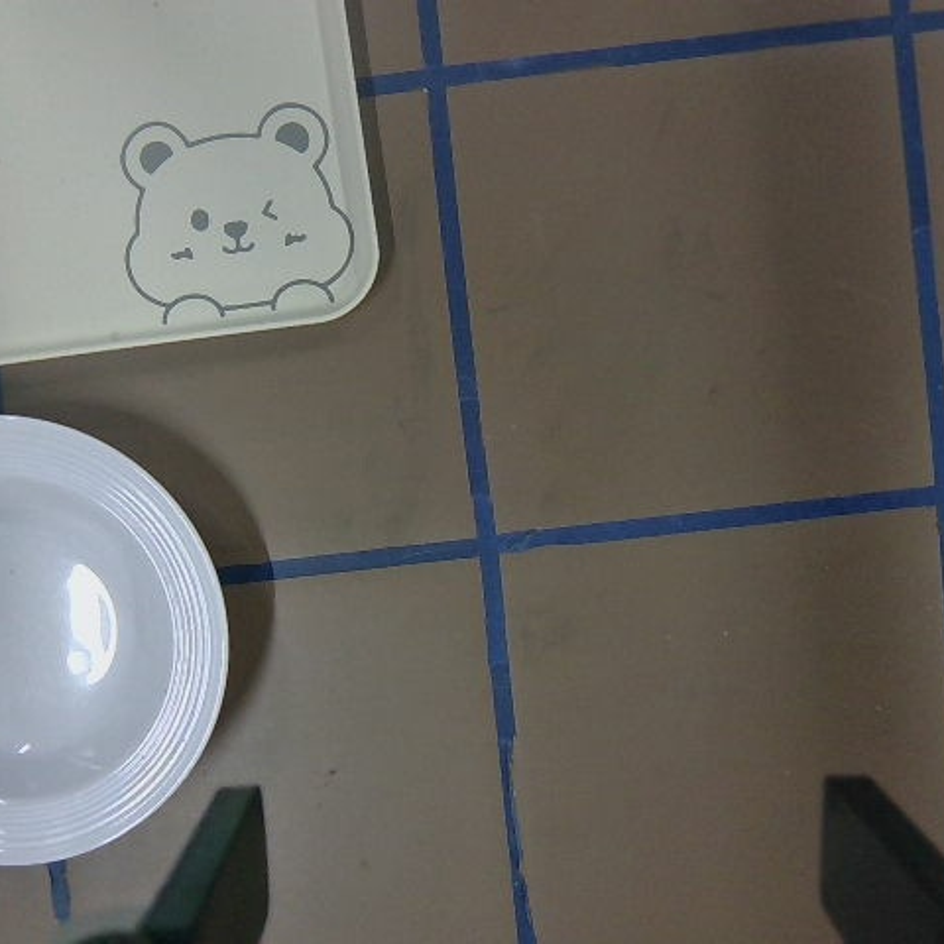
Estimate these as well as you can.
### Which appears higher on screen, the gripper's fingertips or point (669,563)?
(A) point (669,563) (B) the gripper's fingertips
(A)

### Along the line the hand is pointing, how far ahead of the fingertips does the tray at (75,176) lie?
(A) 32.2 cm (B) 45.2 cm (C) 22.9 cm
(A)

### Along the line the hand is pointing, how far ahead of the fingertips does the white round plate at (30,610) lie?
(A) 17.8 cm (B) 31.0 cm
(B)

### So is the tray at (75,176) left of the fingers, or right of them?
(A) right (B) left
(B)

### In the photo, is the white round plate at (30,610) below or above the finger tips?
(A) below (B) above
(B)

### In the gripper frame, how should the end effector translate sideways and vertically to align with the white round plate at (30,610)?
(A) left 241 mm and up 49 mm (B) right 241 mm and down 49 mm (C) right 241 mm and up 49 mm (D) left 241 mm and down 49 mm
(D)

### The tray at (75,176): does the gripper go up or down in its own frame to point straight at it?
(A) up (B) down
(A)

